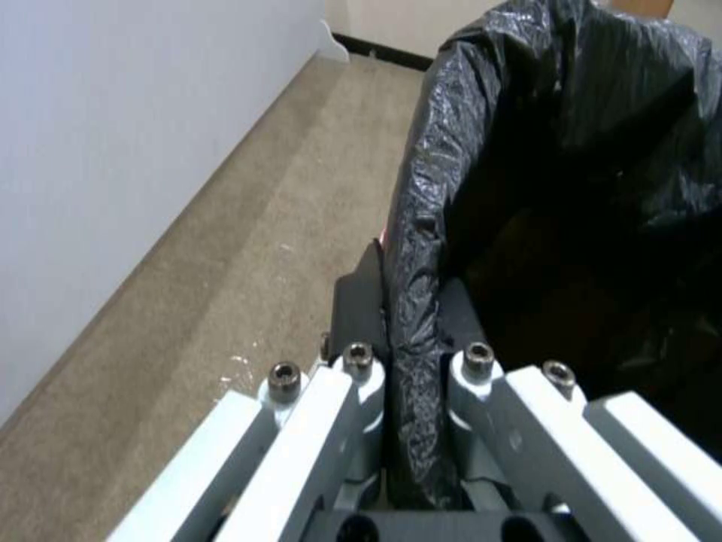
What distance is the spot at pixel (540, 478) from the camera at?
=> about 2.7 inches
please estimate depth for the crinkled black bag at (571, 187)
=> about 6.8 inches
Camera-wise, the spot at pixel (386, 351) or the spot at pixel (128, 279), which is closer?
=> the spot at pixel (386, 351)
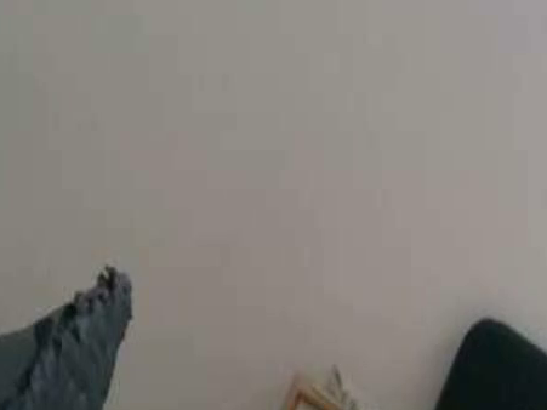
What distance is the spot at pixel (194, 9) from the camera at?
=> about 78.3 inches
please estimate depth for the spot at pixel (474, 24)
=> about 75.3 inches
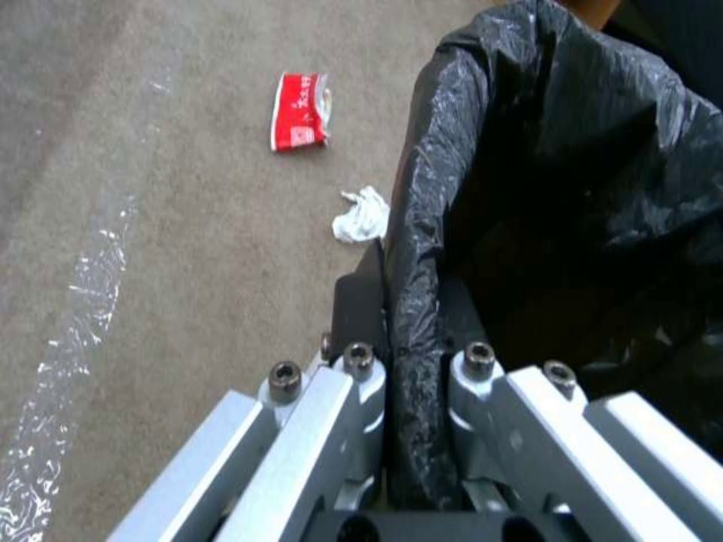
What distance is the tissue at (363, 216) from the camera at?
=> about 23.0 inches
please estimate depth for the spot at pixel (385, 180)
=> about 26.3 inches
